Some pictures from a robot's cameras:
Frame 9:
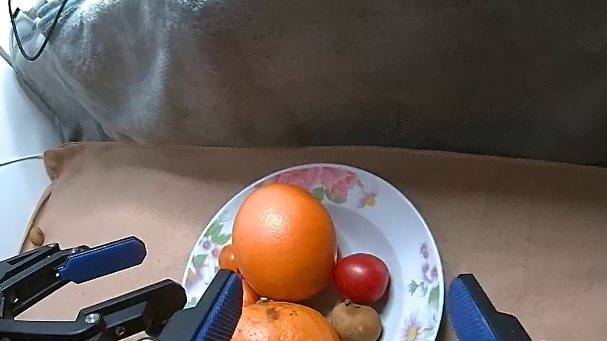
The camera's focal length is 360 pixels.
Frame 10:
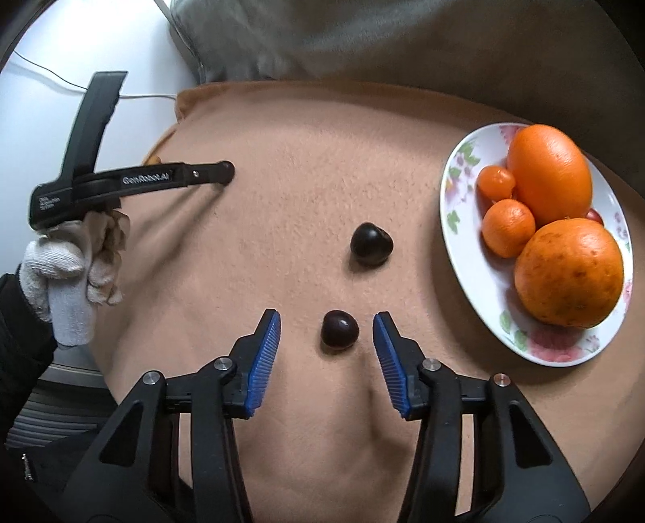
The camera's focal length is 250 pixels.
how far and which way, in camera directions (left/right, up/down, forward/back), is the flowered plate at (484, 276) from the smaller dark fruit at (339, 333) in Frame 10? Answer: Right 8.4 cm, up 3.2 cm, back 1.5 cm.
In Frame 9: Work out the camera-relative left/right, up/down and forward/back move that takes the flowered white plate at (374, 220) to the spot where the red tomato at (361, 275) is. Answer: Left 0.9 cm, down 2.9 cm, back 2.8 cm.
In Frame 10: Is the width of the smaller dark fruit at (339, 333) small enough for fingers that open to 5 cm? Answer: Yes.
